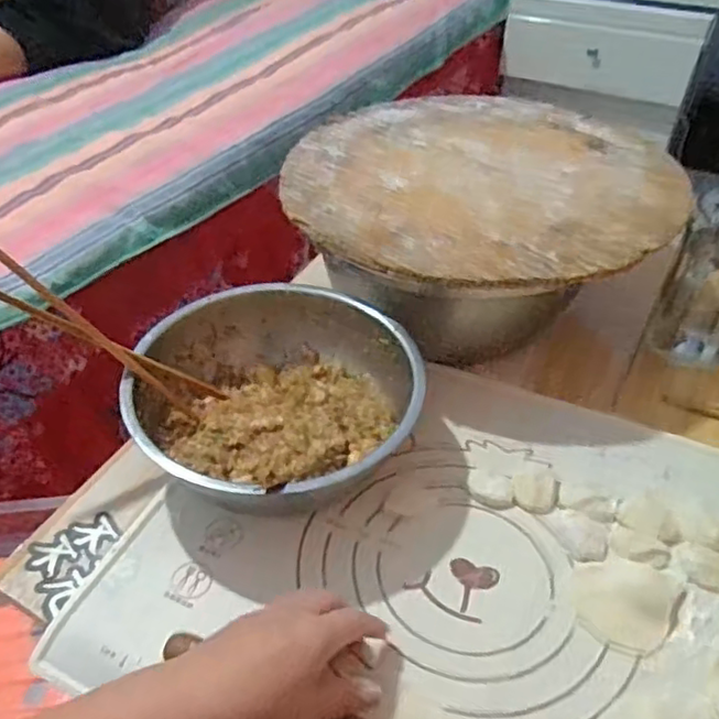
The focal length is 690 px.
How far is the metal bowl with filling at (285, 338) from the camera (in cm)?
55.8
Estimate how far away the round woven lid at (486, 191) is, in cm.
64.0
